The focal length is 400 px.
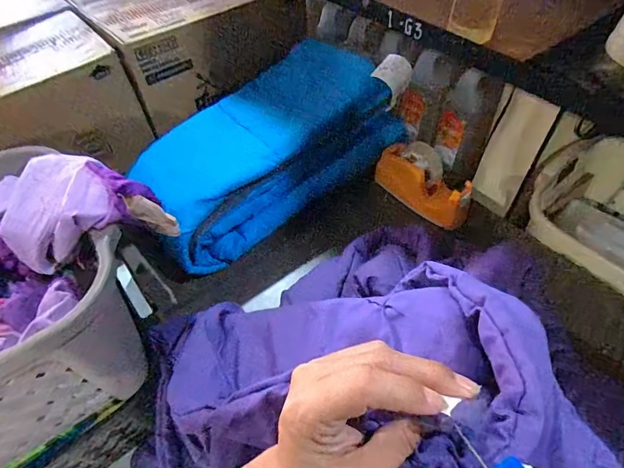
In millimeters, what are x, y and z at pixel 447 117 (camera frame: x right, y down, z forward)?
(344, -297, 1011)

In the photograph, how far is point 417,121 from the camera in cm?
108.0

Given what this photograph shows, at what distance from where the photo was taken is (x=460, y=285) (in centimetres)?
38.2

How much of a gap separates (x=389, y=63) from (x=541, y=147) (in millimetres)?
339

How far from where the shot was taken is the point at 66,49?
67.6 centimetres

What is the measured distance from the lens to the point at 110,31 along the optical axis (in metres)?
0.689

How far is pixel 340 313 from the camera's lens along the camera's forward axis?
42.7 centimetres

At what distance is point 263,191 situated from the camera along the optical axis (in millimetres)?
683

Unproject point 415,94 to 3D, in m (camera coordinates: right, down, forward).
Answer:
(0.273, -0.368, 1.047)

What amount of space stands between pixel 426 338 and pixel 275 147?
0.427 meters

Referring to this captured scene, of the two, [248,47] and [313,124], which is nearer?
[313,124]

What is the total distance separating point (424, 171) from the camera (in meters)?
0.753

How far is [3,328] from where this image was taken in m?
0.495

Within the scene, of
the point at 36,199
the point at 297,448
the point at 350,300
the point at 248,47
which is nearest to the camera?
the point at 297,448

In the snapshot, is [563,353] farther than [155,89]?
No

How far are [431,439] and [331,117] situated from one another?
23.27 inches

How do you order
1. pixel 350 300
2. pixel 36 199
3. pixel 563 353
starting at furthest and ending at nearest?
pixel 563 353
pixel 36 199
pixel 350 300

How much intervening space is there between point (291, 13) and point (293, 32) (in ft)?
0.115

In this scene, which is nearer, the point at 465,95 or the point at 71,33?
the point at 71,33

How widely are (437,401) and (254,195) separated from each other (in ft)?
1.741

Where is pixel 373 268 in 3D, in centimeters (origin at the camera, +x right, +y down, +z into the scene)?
(8.5, 4.9, 55.5)

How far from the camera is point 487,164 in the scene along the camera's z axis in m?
0.876

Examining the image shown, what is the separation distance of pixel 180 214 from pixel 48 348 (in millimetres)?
276
